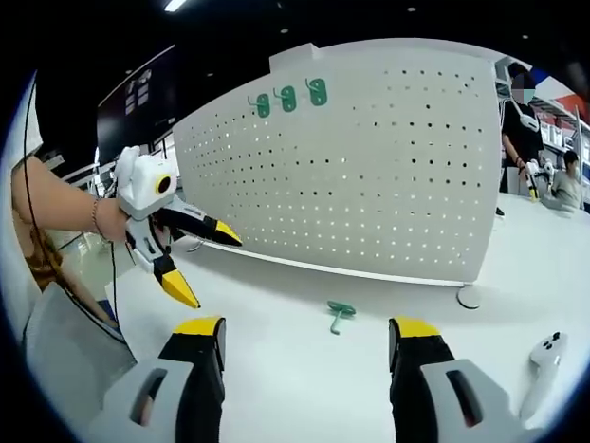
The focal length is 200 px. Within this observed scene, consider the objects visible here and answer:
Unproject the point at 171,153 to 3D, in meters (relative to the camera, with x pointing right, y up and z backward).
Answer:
(-3.751, 2.073, -4.979)

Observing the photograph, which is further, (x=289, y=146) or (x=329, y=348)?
(x=289, y=146)

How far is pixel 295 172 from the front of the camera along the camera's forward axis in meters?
0.329

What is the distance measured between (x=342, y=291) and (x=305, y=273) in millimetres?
89

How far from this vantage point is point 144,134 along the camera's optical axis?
22.94 inches

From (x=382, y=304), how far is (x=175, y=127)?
2.137ft

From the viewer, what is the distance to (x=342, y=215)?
1.045 feet

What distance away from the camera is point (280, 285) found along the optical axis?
358 mm

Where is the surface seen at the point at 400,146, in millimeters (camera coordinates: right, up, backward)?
(143, 103, -233)

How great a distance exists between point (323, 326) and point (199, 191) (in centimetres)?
43.9

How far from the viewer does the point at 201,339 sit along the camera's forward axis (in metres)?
0.073

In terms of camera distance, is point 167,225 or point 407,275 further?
point 407,275

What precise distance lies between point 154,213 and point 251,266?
9.88 inches

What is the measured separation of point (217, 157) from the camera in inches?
16.07

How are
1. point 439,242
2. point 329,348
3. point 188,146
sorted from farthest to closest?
point 188,146 → point 439,242 → point 329,348

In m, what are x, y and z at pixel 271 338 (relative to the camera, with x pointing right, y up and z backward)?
(-0.034, -0.162, -0.245)

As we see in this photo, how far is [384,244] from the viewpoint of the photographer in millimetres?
300

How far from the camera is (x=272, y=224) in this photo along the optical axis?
40.0 centimetres

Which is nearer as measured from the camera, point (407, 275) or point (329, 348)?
point (329, 348)

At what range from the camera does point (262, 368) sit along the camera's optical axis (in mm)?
198

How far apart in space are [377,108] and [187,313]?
0.453 meters

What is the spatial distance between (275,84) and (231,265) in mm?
387

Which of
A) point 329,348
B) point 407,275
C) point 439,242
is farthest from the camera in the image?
point 407,275
